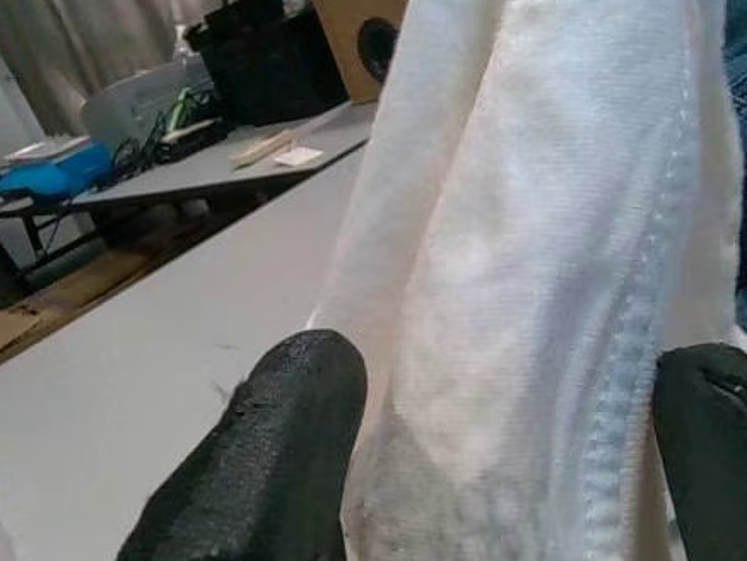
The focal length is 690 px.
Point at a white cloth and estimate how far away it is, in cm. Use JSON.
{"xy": [551, 158], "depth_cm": 9.6}
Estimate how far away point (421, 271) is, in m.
0.102
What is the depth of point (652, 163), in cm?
9.7
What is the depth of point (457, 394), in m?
0.093
